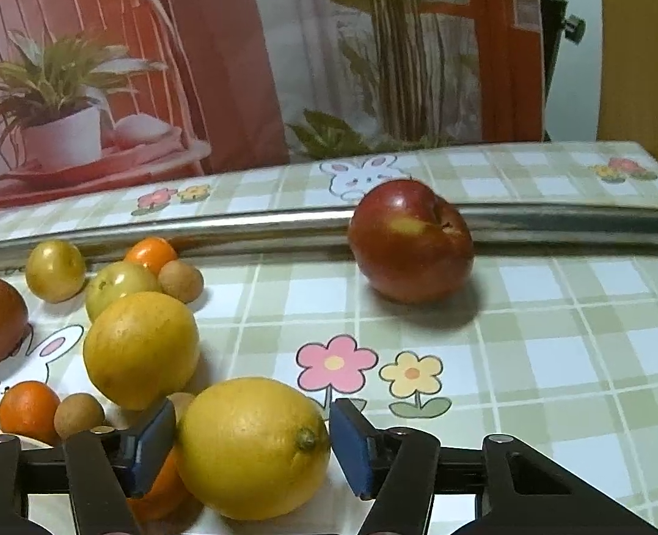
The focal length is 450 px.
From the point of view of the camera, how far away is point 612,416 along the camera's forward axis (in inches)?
7.00

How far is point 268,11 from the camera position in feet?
1.71

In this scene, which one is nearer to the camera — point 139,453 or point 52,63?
point 139,453

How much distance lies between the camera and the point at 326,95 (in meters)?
0.59

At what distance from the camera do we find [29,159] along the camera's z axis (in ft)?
1.98

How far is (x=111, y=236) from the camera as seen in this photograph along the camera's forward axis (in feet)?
1.03

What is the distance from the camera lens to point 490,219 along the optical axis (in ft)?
0.91

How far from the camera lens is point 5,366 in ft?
0.81

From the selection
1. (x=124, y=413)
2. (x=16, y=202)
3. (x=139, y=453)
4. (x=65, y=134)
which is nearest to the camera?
(x=139, y=453)

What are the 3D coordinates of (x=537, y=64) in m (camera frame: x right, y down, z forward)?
(0.305, -0.288, 0.557)

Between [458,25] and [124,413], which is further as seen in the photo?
[458,25]

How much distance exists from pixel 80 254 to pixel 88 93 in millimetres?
389

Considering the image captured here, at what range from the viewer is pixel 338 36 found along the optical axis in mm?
545

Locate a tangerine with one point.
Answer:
(157, 492)

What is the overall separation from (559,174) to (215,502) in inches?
14.95

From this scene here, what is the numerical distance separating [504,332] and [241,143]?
50.5cm

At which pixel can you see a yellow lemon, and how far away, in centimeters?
(252, 450), 11.7 centimeters

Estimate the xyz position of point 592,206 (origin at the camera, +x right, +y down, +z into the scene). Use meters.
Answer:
(0.180, -0.044, 0.271)

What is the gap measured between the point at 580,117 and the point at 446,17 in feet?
1.63
